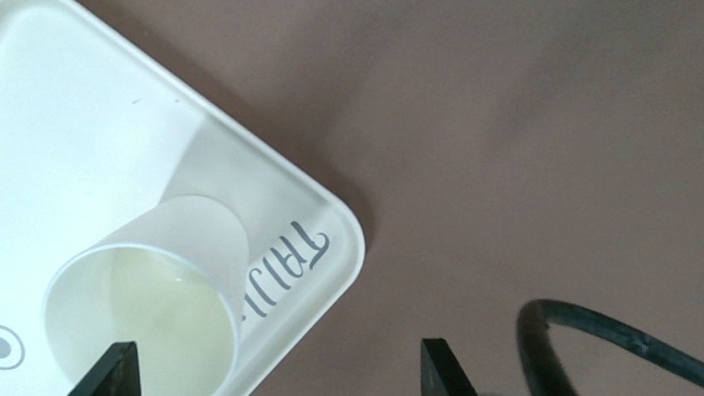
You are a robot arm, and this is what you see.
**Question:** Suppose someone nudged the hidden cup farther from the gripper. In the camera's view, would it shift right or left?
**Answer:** left

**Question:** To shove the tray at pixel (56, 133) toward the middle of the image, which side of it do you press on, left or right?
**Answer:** left

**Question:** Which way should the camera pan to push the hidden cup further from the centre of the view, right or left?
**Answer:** right

